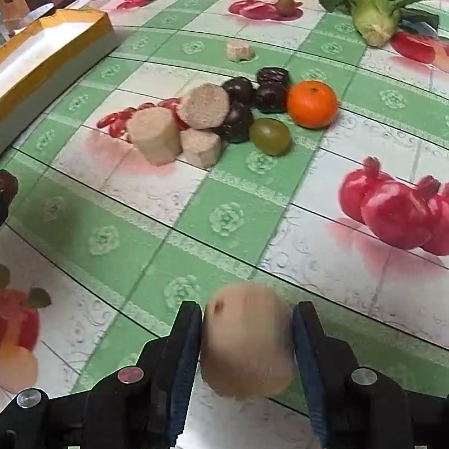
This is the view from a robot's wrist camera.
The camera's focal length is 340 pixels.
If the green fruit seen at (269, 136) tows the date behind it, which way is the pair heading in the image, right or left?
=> right
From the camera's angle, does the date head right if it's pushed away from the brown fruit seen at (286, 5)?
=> no
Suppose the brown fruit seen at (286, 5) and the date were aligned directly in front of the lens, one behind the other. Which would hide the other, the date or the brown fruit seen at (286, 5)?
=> the date
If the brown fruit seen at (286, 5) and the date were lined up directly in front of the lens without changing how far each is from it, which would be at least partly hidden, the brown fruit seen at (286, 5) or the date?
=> the brown fruit
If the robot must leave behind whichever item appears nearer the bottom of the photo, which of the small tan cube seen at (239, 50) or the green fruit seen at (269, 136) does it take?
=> the small tan cube
